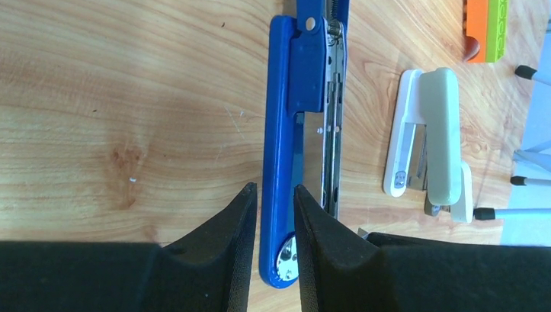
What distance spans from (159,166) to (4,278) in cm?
10.7

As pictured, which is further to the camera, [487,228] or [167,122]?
[487,228]

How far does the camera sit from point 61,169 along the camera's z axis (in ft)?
0.368

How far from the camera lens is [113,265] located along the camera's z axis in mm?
33

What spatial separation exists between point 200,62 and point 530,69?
1.979 ft

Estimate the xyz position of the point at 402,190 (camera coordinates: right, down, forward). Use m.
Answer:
(0.107, 0.029, 0.278)

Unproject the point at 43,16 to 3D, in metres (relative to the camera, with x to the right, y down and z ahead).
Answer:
(-0.073, -0.044, 0.102)

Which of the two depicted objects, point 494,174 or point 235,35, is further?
point 494,174

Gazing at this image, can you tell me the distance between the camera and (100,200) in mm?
123

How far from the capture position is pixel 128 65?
12.2cm

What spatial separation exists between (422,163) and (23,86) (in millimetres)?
251

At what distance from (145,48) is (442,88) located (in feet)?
0.692

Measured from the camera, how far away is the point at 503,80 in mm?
497

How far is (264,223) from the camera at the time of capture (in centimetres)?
18.2

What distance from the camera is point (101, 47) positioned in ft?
0.375

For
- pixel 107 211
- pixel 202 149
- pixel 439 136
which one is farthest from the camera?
pixel 439 136

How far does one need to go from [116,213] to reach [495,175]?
0.622 meters

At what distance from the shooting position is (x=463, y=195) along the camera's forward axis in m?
0.327

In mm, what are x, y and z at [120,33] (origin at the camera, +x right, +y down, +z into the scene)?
(-56, -44, 118)

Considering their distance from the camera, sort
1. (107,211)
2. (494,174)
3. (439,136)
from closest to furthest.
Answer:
1. (107,211)
2. (439,136)
3. (494,174)

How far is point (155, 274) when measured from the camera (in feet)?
0.116

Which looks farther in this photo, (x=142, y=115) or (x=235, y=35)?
(x=235, y=35)
